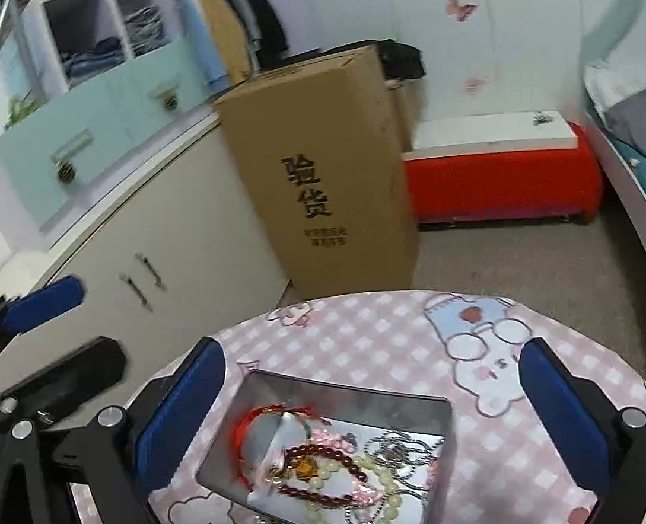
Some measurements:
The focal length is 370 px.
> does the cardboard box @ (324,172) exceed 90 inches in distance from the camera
Nope.
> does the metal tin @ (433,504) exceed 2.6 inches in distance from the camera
Yep.
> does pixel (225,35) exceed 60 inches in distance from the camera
Nope.
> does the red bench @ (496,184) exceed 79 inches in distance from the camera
Nope.
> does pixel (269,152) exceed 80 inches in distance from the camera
Nope.
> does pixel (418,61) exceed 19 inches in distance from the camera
Yep.
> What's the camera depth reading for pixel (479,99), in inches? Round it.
53
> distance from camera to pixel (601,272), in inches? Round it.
40
